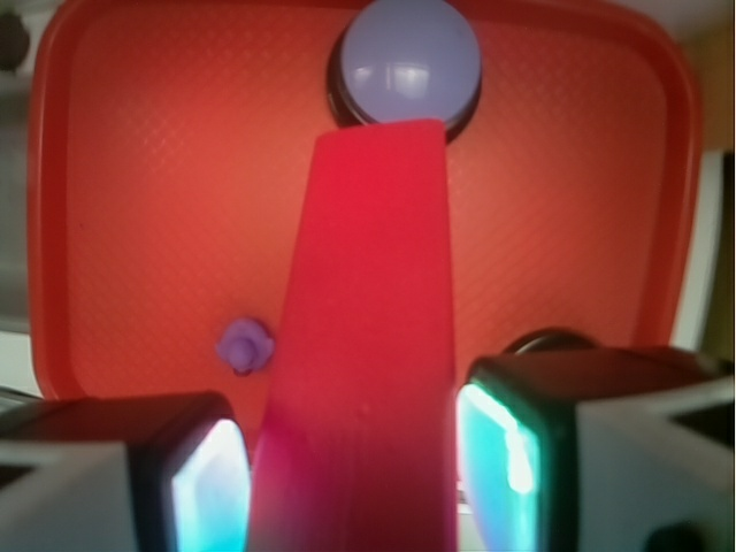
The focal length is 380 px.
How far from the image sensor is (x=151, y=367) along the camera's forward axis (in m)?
0.25

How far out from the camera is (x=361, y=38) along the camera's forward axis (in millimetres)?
196

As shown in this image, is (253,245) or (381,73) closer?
(381,73)

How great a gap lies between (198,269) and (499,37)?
23.6cm

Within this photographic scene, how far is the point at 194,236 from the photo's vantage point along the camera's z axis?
0.786 ft

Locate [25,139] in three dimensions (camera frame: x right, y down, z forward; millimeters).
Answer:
(-224, -98, 240)

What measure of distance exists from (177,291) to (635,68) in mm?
327

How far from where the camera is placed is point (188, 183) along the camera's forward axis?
235mm

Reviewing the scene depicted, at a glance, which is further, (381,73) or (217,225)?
(217,225)

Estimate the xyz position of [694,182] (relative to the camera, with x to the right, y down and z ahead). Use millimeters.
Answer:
(216, -62, 217)

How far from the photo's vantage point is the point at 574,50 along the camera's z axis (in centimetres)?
22.0

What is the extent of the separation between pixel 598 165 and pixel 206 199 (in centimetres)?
24.8

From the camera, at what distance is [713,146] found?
0.686 ft

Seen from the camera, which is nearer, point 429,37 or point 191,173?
point 429,37

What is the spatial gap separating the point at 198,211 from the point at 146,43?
0.362 ft

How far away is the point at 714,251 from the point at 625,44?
15.6 cm

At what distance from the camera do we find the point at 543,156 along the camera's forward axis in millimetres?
229

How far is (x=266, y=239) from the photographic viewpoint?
239 millimetres

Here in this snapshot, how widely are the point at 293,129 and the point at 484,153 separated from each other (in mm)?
118

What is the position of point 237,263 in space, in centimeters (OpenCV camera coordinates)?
(-7.1, -1.1, 24.1)

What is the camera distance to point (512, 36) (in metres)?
0.22
